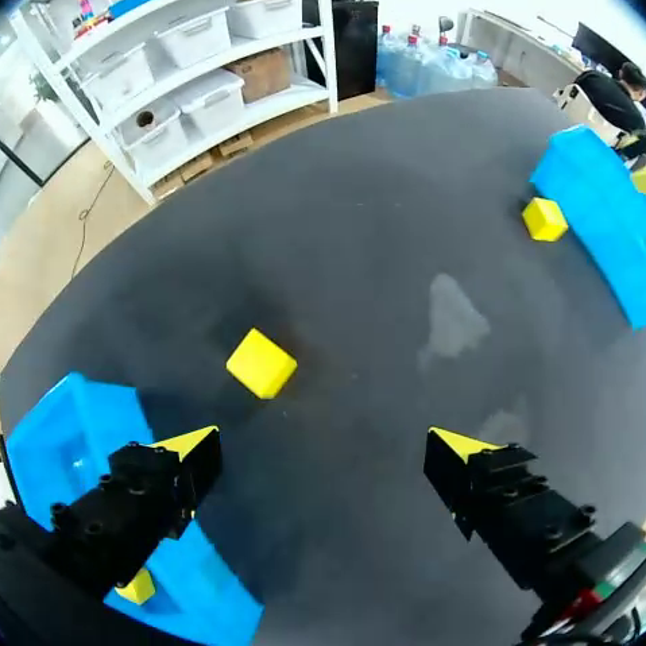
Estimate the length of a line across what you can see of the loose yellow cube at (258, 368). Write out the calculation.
Real size ≈ 3.1 cm
Endpoints: (245, 386), (276, 346)
Apparent size = √((276 − 245)² + (386 − 346)²) = 51 px
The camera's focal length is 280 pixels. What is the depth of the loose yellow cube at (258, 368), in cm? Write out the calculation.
Depth = focal length × real size ÷ apparent size = 280 × 3.1 ÷ 51 = 17.0 cm
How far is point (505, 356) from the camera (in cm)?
18.7
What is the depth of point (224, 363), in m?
0.200
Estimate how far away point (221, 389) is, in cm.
19.5
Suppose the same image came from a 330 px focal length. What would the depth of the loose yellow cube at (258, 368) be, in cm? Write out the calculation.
Depth = focal length × real size ÷ apparent size = 330 × 3.1 ÷ 51 = 20.1 cm
